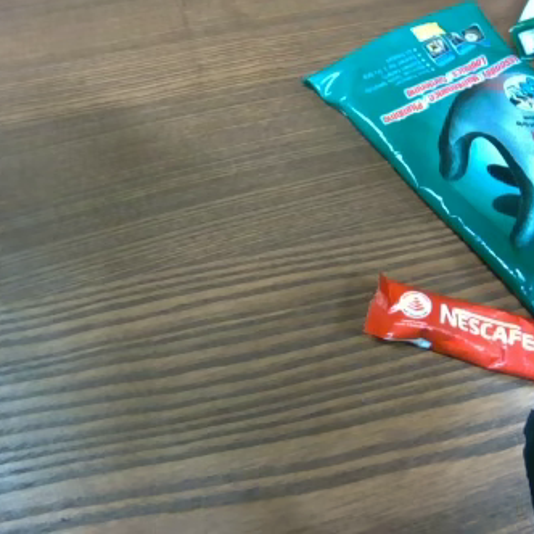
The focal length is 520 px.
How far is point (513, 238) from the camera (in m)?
0.27
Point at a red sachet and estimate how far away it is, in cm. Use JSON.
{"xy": [504, 341], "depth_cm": 24.4}
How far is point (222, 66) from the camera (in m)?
0.34
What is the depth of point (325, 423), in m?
0.23
